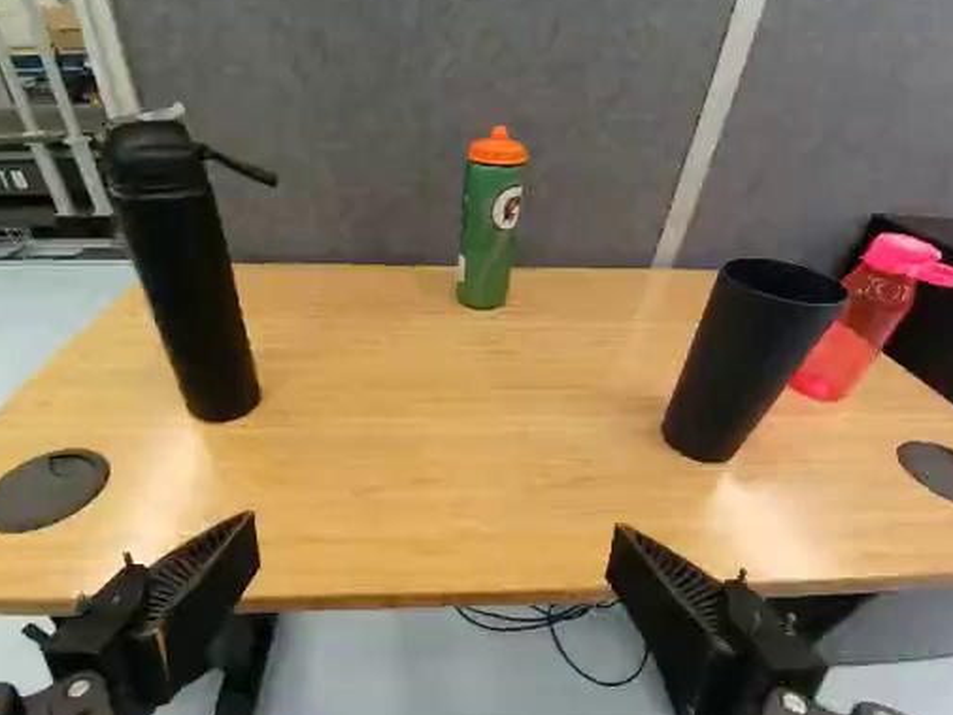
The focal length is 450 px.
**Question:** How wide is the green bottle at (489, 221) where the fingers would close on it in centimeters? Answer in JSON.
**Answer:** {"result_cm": 7}

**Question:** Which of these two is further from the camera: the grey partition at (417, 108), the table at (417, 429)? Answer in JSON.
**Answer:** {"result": "grey partition"}

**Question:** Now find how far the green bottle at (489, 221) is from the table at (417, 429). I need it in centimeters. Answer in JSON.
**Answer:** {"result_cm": 31}

